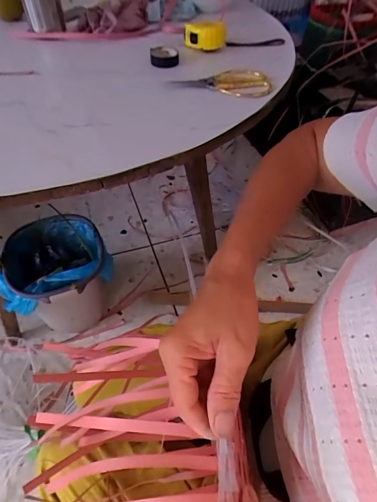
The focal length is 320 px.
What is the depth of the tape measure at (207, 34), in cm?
63.1
